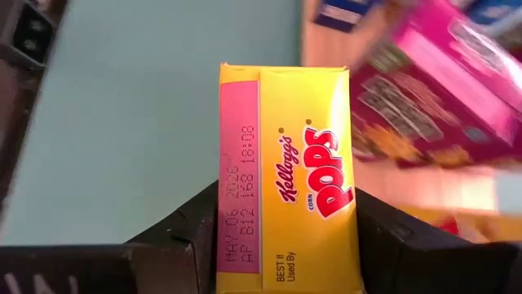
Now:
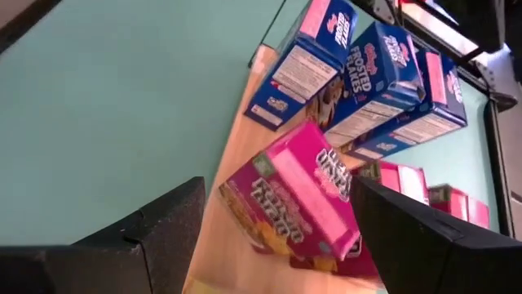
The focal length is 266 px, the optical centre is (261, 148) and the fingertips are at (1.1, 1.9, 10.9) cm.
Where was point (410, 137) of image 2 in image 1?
out of view
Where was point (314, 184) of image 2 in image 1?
[453, 62]
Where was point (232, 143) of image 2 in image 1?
[311, 59]
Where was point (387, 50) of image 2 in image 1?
out of view
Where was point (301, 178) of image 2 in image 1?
[437, 59]
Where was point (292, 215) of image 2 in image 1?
[423, 107]
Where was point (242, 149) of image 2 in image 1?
[321, 63]
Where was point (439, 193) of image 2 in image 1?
out of view
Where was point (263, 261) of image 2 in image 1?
[370, 169]
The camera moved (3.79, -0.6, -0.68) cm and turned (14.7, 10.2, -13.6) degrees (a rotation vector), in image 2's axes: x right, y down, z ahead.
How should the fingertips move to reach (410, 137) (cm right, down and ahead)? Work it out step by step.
Same point in image 1: out of view, so can't triangulate
Estimated depth ≈ 25.3 cm
Right of the camera = (x - centre x) · depth / focal length = (410 - 261) · 25.3 / 266 = 14.2 cm
Down from the camera = (y - centre y) · depth / focal length = (137 - 148) · 25.3 / 266 = -1.0 cm
From the fingertips = (right, down, depth) - fingertips = (14.2, -1.0, 25.3) - (1.1, 1.9, 10.9) = (13.1, -2.9, 14.4) cm
Is that point where the fingertips would close? no
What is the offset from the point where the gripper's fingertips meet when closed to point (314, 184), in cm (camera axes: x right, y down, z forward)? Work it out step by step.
Same point in image 1: (453, 62)
Lens distortion: small
Corrected for the turn = (453, 62) rotated by (-14.7, -10.2, 13.6) degrees = (390, 173)
Parallax in x = 390 - 314 = 76 px
Pixels from centre = 390 - 261 = 129 px
Depth = (focal length · move right - pixels from centre · move ahead) / parallax = (266 · 3.79 - 129 · (-0.68)) / 76 = (1008.14 - (-87.72)) / 76 = 1095.86 / 76 = 14.4 cm
Right of the camera = (x - centre x) · depth / focal length = (314 - 261) · 14.4 / 266 = 2.9 cm
Down from the camera = (y - centre y) · depth / focal length = (184 - 148) · 14.4 / 266 = 1.9 cm
From the fingertips = (right, down, depth) - fingertips = (2.9, 1.9, 14.4) - (1.1, 1.9, 10.9) = (1.8, 0.0, 3.5) cm
Is that point where the fingertips would close? no
